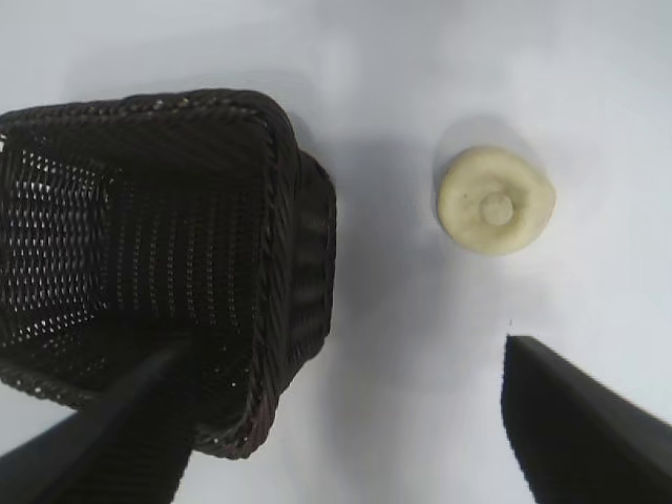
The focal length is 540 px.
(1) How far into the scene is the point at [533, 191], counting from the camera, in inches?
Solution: ~11.0 inches
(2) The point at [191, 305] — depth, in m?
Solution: ~0.413 meters
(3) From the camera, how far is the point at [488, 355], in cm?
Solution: ~30.8 centimeters
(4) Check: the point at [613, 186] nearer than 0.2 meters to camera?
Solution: no
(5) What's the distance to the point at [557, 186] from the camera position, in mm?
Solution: ~303 millimeters
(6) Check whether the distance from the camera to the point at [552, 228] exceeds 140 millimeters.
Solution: yes
